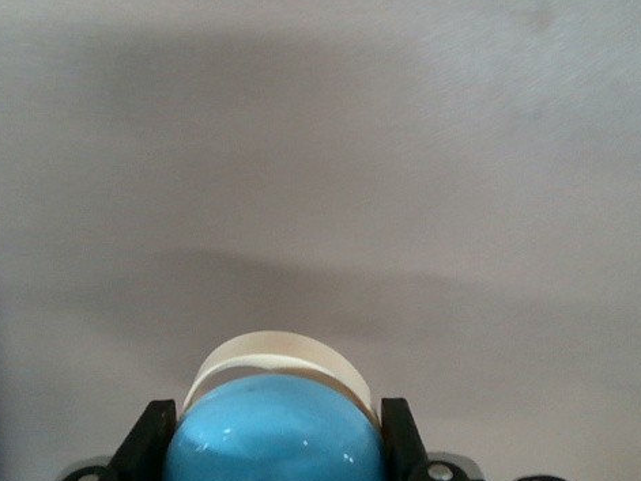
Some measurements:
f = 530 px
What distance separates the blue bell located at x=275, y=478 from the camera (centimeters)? 11.9 cm
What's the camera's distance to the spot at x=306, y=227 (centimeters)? 21.9 cm
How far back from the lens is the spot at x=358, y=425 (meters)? 0.131 m
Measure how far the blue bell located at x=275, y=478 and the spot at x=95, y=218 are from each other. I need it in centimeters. 15.0 cm
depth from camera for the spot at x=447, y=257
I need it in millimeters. 219 mm
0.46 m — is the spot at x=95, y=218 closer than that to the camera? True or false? True
